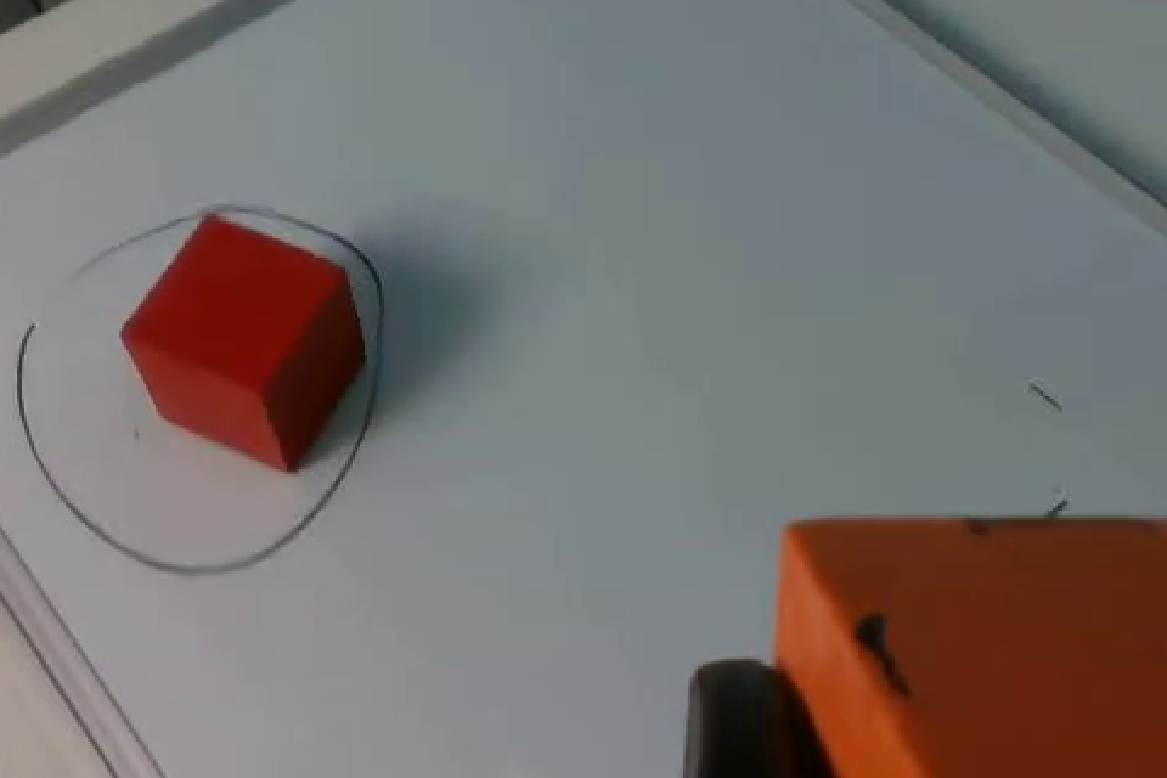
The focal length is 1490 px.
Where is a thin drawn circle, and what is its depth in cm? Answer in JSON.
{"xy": [96, 528], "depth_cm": 46.1}
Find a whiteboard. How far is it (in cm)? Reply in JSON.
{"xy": [728, 266], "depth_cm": 51.0}
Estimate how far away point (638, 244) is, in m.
0.516
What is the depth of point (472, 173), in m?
0.537
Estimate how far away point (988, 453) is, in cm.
46.6
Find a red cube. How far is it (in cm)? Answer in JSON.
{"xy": [241, 341], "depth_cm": 43.4}
